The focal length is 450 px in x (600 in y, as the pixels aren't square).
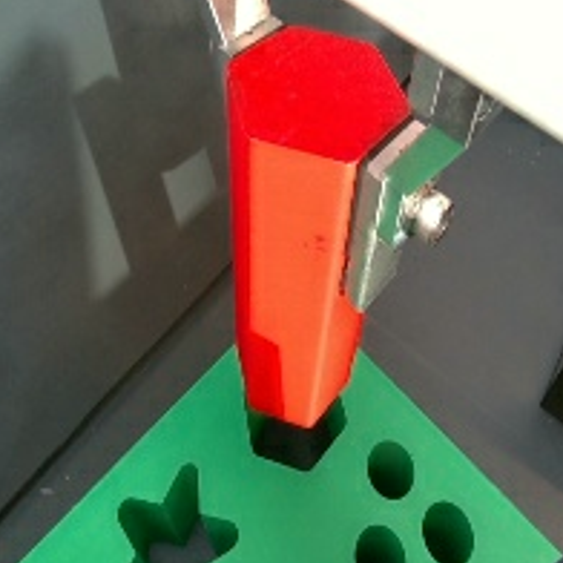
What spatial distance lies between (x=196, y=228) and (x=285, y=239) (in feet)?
0.671

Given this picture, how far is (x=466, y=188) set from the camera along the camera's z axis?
37.7 cm

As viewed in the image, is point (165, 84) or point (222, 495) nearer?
point (222, 495)

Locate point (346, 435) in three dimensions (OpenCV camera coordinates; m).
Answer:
(0.031, 0.056, 0.217)

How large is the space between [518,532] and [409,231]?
0.474 feet

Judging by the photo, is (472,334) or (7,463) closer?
(7,463)

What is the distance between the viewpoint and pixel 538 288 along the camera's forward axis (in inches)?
12.68

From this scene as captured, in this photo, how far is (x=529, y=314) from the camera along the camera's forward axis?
0.311 m

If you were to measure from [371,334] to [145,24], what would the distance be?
218mm

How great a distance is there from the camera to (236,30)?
13.2 cm

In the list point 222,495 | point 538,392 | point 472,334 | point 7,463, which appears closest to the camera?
point 222,495

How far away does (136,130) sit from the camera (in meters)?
0.299

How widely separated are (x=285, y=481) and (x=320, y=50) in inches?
5.59

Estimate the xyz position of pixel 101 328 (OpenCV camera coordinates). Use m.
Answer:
(-0.113, 0.023, 0.281)

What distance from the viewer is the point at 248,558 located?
190mm

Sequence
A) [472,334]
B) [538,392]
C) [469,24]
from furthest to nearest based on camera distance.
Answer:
[472,334]
[538,392]
[469,24]

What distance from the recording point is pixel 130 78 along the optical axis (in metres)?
0.298

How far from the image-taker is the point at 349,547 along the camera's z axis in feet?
0.627

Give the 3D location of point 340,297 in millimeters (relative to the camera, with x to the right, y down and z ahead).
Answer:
(18, 4, 137)

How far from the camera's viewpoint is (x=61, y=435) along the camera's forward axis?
10.44 inches

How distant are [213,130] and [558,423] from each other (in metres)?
0.269

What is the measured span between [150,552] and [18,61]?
22.3 cm

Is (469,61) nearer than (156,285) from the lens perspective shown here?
Yes
